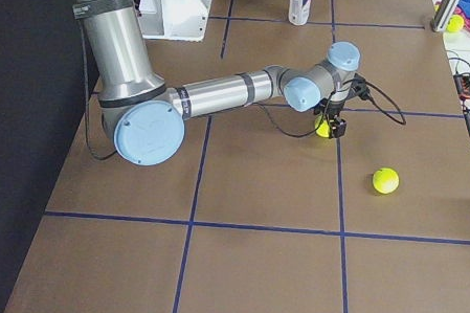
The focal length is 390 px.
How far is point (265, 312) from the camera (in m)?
0.899
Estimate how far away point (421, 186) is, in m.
1.083
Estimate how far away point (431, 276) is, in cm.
94.4
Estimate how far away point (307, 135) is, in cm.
117.8
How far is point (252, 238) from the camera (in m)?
0.998
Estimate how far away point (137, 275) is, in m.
0.946
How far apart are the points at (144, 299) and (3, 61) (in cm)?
67.1
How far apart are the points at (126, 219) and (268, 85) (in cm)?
52.2
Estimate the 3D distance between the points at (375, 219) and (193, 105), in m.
0.569
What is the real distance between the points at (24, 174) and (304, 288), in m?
0.829
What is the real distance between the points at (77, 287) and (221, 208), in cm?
38.7
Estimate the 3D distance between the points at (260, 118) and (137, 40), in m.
0.628
